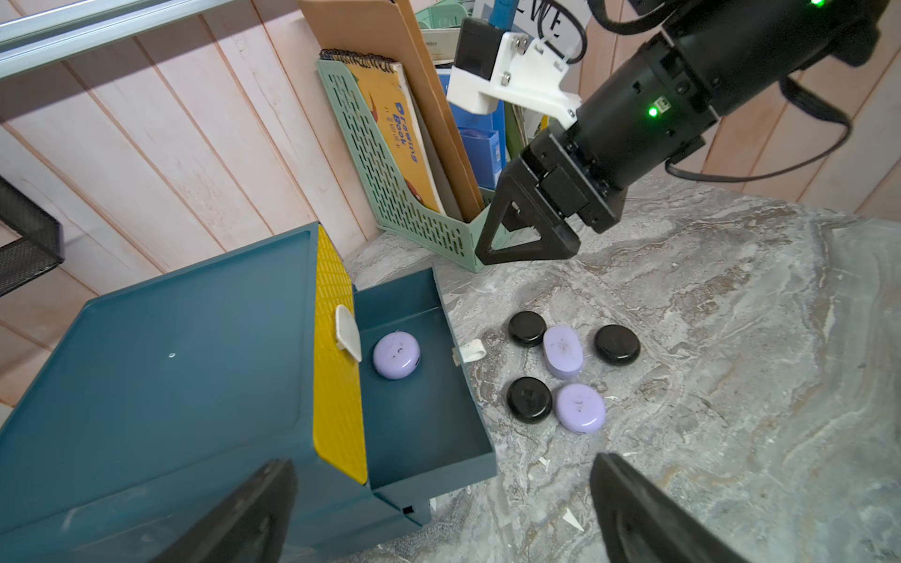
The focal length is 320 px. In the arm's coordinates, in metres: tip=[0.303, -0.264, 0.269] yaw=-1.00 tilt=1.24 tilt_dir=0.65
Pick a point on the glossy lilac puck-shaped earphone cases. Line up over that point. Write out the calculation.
Glossy lilac puck-shaped earphone cases: at (581, 407)
Spot straight below the gripper: (505, 559)
Offset right in the image ≈ 0.095 m
Offset up in the image ≈ 0.110 m
Image right, in the arm's axes = (cos(yaw), sin(yaw)) = (cos(-1.00), sin(-1.00)) = (0.540, -0.841)
Image up, in the arm's axes = (-sin(yaw), cos(yaw)) = (0.841, 0.540)
Move = offset right × image right + offset up × image up = 0.095 × (0.540, -0.841) + 0.110 × (0.841, 0.540) = (0.144, -0.020) m
Goal = tip + move = (0.303, -0.264) + (0.144, -0.020) = (0.447, -0.284) m
Length of the move = √(0.144² + (-0.020)²) = 0.145 m
Already lined up (within 0.02 m)? 0.145 ≥ 0.02, so no
